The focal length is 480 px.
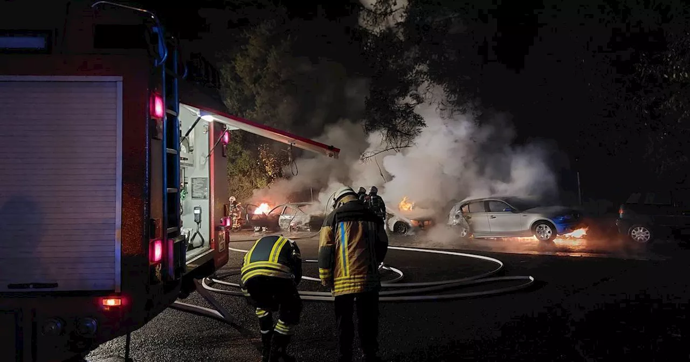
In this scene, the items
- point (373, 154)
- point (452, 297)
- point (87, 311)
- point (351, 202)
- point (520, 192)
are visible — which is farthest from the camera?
point (373, 154)

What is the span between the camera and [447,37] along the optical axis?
22.7 meters

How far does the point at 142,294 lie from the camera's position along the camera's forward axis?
3.47 meters

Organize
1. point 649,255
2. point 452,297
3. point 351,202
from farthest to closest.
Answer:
point 649,255
point 452,297
point 351,202

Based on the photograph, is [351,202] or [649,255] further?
[649,255]

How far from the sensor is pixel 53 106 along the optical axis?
3.41 metres

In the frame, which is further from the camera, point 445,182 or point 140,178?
point 445,182

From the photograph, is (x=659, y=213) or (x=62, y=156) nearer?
(x=62, y=156)

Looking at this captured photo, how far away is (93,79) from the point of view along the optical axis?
3424 mm

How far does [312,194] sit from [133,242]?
2473 cm

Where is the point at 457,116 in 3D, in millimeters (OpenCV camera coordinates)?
(5138, -2945, 22109)

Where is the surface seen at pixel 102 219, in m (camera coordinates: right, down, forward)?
(-1.70, 0.27, 3.38)

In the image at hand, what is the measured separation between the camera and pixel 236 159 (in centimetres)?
2497

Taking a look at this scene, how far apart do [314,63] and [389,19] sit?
5.78m

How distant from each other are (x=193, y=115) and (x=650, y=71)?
11692 millimetres

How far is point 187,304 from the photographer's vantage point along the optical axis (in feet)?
21.2

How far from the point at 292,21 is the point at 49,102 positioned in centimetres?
2630

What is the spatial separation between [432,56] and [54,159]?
21235 mm

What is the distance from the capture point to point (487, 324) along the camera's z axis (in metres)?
5.62

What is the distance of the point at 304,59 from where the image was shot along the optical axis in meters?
27.7

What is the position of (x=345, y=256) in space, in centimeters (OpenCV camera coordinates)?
(1, 65, 421)

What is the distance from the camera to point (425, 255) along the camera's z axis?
11414 millimetres

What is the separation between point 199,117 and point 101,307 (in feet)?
8.71
